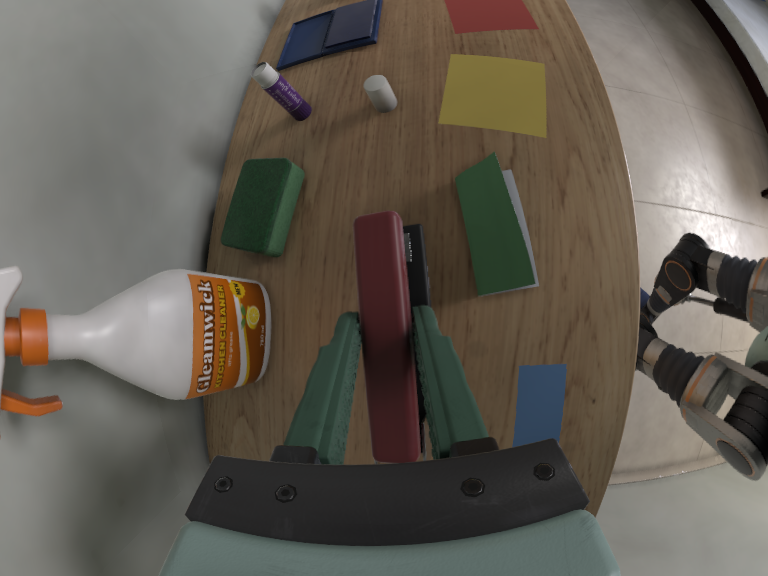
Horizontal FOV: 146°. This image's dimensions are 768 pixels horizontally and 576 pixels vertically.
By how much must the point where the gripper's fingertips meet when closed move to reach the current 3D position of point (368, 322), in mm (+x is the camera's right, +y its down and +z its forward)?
(-9, -2, -17)

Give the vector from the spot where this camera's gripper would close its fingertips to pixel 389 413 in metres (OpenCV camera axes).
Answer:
(0.001, 0.044, -0.024)

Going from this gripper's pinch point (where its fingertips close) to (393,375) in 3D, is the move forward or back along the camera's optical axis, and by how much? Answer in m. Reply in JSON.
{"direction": "back", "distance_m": 0.023}

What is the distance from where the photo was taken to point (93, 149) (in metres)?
0.162

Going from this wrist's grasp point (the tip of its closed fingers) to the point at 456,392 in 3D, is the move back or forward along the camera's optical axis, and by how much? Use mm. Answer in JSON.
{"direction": "back", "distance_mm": 77}

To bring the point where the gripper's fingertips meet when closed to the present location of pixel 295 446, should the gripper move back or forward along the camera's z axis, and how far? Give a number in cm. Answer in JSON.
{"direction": "back", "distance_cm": 9.7}

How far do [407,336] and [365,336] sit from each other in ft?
0.070

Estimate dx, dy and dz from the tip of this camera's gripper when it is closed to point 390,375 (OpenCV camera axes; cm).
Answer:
(0.2, 2.4, -2.3)

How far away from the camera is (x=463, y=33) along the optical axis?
246 mm

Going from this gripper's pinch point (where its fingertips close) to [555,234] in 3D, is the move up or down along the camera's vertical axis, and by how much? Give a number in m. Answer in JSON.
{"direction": "up", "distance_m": 0.062}

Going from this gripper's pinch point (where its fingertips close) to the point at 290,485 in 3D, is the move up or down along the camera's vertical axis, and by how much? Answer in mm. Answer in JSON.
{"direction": "down", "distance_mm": 21}

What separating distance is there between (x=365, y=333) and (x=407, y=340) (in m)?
0.021

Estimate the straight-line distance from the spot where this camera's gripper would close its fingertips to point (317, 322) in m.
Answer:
0.119

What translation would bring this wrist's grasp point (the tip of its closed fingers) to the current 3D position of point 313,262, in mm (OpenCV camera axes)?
(-67, -43, 107)

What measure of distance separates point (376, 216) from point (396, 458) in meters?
0.127

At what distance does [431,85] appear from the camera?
0.829ft

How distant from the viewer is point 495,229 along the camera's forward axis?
0.692ft

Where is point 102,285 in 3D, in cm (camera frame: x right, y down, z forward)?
(-26.1, -0.2, 19.3)

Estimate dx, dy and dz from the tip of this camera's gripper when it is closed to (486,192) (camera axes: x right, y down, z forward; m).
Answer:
(0.076, -0.092, 0.045)

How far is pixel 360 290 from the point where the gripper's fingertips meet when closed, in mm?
27
